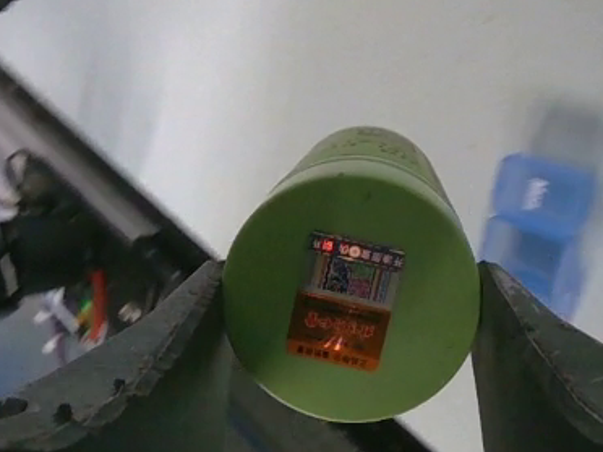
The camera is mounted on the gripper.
For my lab report, what is the width of the green round bottle near 350,269?
A. 91 mm
B. 15 mm
C. 50 mm
D. 27 mm
C.
Give me the range from the camera to the green round bottle near 350,269.
A. 127 mm
B. 276 mm
A.
